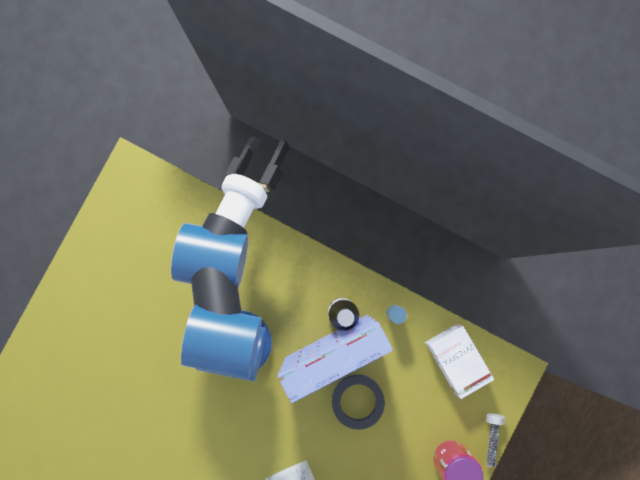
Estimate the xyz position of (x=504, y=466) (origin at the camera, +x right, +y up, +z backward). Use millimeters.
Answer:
(600, -736, -2201)

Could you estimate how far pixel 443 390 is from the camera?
1.44m

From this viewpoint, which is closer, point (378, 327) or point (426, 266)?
point (378, 327)

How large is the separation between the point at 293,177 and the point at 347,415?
1078mm

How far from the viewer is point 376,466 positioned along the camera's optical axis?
4.702 feet

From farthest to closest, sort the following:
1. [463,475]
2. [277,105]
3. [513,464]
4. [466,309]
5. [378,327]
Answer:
[466,309] → [513,464] → [277,105] → [463,475] → [378,327]

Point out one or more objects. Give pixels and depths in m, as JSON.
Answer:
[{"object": "box", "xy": [459, 361], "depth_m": 1.383}]

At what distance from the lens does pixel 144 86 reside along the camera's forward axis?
234.9cm

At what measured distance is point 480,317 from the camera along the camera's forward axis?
2.30 meters

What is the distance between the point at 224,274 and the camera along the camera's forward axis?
1.17 metres

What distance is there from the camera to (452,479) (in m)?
1.30

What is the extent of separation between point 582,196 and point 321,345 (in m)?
0.56

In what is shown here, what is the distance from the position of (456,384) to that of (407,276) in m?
0.95

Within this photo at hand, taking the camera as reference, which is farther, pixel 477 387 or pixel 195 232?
pixel 477 387

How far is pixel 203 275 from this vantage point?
1162 mm

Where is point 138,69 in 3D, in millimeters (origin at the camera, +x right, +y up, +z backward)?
(-630, 592, -2352)

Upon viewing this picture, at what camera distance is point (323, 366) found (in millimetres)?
1168

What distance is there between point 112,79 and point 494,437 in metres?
1.73
